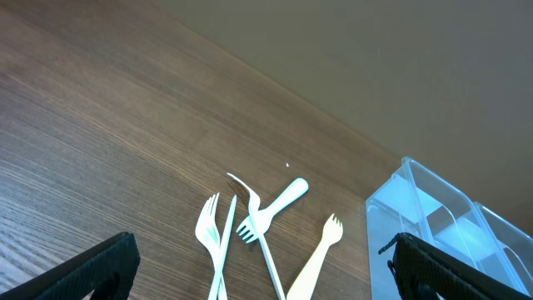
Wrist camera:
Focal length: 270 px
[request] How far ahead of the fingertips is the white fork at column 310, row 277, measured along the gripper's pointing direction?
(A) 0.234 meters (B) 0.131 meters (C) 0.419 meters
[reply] (B)
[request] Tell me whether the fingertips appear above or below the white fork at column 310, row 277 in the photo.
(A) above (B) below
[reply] (A)
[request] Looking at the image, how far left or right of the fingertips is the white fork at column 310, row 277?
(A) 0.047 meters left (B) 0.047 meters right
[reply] (B)
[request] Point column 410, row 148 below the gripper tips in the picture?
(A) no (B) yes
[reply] (A)
